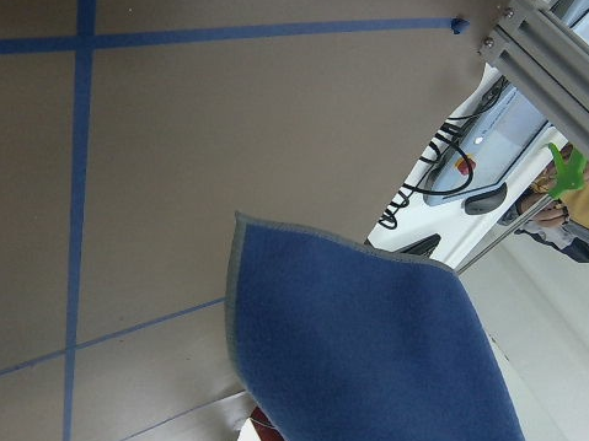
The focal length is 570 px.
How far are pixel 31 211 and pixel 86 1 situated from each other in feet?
0.574

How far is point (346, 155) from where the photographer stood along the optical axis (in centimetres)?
58.8

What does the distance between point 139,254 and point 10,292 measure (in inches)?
4.36

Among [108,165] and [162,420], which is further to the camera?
[162,420]

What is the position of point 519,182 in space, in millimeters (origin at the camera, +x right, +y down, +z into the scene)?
(517, -88, 1298)

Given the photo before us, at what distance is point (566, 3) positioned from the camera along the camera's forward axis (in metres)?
0.748

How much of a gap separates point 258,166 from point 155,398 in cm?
50.8

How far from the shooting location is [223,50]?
39.1 centimetres

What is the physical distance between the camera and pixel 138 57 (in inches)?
14.21

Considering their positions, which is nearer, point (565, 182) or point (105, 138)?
point (105, 138)

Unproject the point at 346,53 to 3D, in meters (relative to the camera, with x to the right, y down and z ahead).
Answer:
(0.042, -0.135, 0.458)

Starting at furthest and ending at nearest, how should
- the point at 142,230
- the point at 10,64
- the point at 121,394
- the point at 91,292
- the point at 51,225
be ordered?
1. the point at 121,394
2. the point at 91,292
3. the point at 142,230
4. the point at 51,225
5. the point at 10,64

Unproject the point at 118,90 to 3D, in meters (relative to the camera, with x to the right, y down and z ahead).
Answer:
(-0.114, -0.084, 0.373)

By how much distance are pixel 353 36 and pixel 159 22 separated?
0.536ft

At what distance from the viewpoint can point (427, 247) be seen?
1.270 m

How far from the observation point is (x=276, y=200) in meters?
0.589

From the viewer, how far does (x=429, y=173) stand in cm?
99.1

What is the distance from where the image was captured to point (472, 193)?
43.09 inches

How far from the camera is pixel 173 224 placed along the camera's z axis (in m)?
0.527

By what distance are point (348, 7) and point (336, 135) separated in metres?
0.150

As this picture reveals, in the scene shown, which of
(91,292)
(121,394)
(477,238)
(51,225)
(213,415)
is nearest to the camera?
(51,225)

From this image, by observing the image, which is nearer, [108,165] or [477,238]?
[108,165]

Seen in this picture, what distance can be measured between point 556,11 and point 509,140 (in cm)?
26.6
